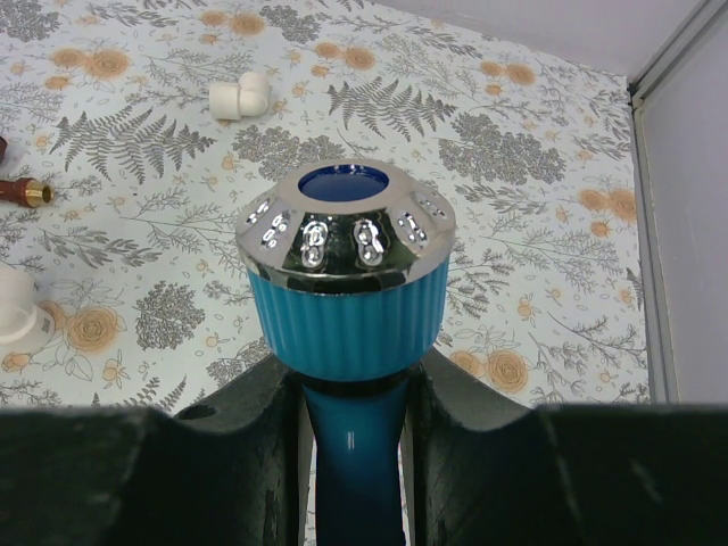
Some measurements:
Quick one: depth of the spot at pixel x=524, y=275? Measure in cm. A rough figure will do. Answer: About 45 cm.
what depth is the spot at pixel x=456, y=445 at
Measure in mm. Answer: Roughly 56 mm.
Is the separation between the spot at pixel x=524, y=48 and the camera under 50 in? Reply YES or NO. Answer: YES
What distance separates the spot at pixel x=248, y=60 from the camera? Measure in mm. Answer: The camera is 527 mm from the spot at pixel x=248, y=60.
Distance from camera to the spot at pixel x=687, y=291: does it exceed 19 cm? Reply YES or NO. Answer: YES
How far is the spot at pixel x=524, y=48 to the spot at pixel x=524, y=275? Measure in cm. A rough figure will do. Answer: They're about 36 cm apart.
